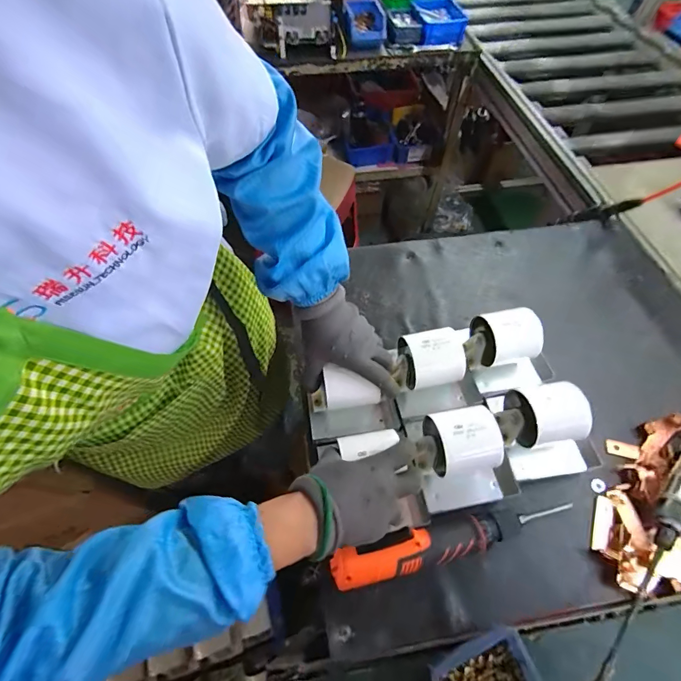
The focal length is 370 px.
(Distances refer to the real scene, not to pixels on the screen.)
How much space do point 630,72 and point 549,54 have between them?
0.874 ft

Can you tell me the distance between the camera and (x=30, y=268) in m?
0.162

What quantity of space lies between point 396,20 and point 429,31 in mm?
120

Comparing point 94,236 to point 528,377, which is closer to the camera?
point 94,236

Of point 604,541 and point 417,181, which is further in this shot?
point 417,181

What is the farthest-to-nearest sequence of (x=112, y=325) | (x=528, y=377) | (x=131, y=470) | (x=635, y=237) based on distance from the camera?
1. (x=635, y=237)
2. (x=131, y=470)
3. (x=528, y=377)
4. (x=112, y=325)

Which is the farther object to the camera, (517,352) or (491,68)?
(491,68)

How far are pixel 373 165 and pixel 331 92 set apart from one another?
47.2 cm

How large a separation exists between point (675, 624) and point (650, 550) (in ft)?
0.251

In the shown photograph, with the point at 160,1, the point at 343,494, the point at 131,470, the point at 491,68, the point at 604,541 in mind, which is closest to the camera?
the point at 160,1

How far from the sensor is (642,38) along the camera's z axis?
49.28 inches

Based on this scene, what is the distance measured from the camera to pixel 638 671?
40.0cm

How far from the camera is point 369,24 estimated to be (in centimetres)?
127.7

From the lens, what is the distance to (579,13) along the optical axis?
1.459 m

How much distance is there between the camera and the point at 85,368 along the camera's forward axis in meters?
0.223

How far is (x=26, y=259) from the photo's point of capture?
158mm

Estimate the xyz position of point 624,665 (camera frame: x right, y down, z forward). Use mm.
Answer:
(312, 357, 404)

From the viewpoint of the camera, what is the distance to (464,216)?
72.00 inches

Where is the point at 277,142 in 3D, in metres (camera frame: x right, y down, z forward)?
(-0.056, -0.177, 0.329)

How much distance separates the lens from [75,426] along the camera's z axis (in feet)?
0.813

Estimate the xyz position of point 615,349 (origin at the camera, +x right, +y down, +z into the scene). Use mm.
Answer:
(451, 15, 602)

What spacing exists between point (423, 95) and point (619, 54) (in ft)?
2.438

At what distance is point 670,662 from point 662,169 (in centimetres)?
97.4
